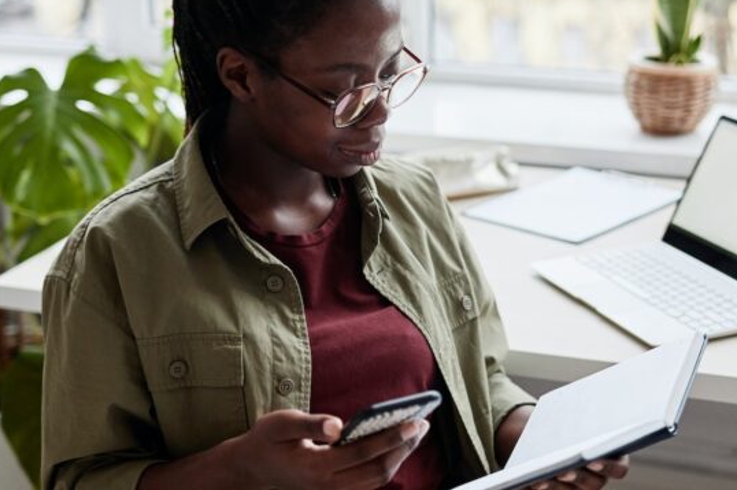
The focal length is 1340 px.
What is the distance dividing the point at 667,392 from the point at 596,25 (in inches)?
54.3

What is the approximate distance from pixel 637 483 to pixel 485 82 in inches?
31.9

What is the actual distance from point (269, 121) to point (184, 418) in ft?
0.96

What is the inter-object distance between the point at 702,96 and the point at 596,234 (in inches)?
17.8

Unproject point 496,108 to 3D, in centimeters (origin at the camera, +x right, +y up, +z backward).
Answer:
(23, 24, -239)

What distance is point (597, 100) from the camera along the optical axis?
2439 mm

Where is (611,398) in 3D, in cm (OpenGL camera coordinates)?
(23, -14, -124)

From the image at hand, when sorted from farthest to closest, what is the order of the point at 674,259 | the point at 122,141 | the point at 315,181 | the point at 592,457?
the point at 122,141, the point at 674,259, the point at 315,181, the point at 592,457

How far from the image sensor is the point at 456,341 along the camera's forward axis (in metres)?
1.42

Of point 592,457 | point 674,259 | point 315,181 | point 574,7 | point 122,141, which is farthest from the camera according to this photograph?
point 574,7

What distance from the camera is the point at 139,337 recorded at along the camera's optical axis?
4.04 feet

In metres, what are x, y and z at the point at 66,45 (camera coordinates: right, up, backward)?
(-0.63, 0.42, -2.83)

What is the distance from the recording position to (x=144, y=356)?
1.23 metres

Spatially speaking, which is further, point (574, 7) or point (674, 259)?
point (574, 7)

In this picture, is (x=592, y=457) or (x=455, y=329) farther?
(x=455, y=329)

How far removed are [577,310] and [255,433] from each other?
0.58m

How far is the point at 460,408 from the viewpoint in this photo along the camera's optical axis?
136 centimetres

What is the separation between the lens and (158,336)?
1.23 m

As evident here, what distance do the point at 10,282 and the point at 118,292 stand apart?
52cm

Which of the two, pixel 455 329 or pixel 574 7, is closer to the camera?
pixel 455 329

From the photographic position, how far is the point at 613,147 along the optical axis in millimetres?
2122

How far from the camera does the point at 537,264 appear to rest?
1.72 metres

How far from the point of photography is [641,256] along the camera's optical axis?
5.67 ft
